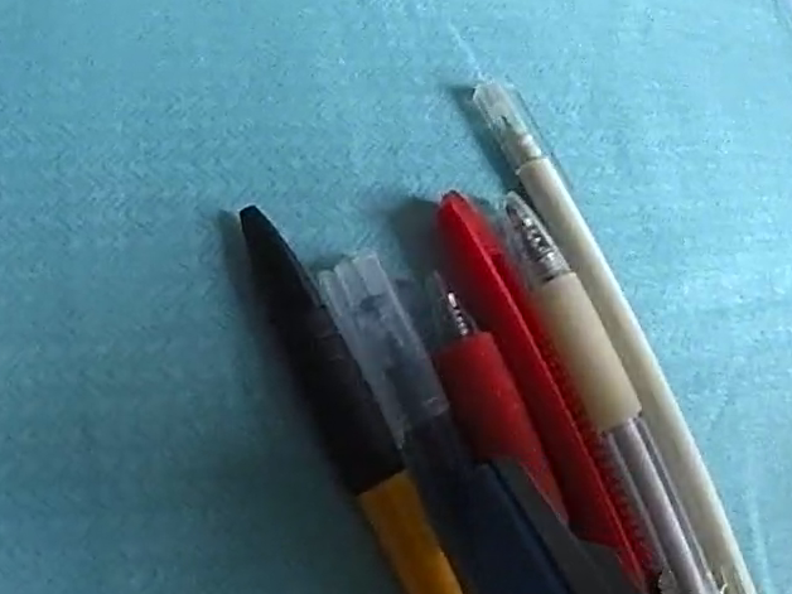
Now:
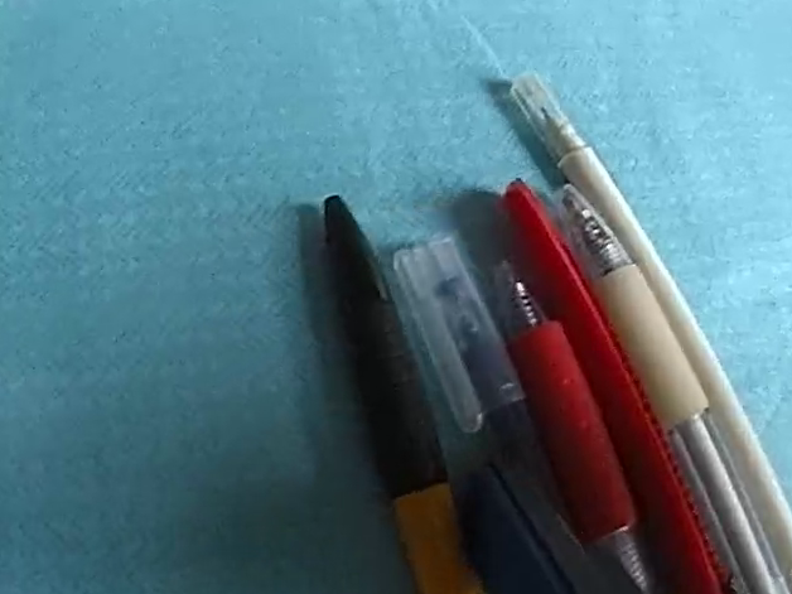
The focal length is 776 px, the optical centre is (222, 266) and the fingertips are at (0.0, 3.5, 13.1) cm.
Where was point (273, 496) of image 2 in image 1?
[255, 476]
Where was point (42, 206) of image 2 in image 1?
[33, 177]
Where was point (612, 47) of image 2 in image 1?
[586, 58]
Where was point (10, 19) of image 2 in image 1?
out of view
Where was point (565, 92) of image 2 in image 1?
[538, 99]
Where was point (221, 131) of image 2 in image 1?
[210, 115]
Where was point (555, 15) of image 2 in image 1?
[534, 23]
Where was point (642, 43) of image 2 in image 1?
[614, 56]
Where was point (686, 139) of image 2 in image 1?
[651, 151]
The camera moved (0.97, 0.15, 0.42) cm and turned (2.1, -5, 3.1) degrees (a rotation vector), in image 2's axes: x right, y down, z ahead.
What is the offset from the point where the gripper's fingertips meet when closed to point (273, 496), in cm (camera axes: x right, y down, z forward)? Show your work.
Match in image 1: (255, 476)
Lens distortion: small
Without the rotation = (255, 476) rotated by (-2.1, 5, -3.1) degrees = (336, 505)
Parallax in x = 336 - 273 = 63 px
Pixels from centre = 336 - 222 = 114 px
Depth = (focal length * move right - pixels from centre * move ahead) / parallax = (776 * 0.97 - 114 * 0.42) / 63 = (752.72 - 47.88) / 63 = 704.84 / 63 = 11.2 cm
Right of the camera = (x - centre x) * depth / focal length = (273 - 222) * 11.2 / 776 = 0.7 cm
Down from the camera = (y - centre y) * depth / focal length = (496 - 266) * 11.2 / 776 = 3.3 cm
From the fingertips = (right, down, depth) - fingertips = (0.7, 3.3, 11.2) - (0.0, 3.5, 13.1) = (0.7, -0.2, -1.9) cm
Between the fingers? yes
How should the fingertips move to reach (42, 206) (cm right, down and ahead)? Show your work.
Match in image 1: (33, 177)
Lens distortion: small
Without the rotation = (33, 177) rotated by (-2.1, 5, -3.1) degrees = (100, 215)
Parallax in x = 100 - 42 = 58 px
Pixels from centre = 100 - 222 = -122 px
Depth = (focal length * move right - pixels from centre * move ahead) / parallax = (776 * 0.97 - (-122) * 0.42) / 58 = (752.72 - (-51.24)) / 58 = 803.96 / 58 = 13.9 cm
Right of the camera = (x - centre x) * depth / focal length = (42 - 222) * 13.9 / 776 = -3.2 cm
Down from the camera = (y - centre y) * depth / focal length = (206 - 266) * 13.9 / 776 = -1.1 cm
From the fingertips = (right, down, depth) - fingertips = (-3.2, -1.1, 13.9) - (0.0, 3.5, 13.1) = (-3.2, -4.6, 0.8) cm
Between the fingers? no
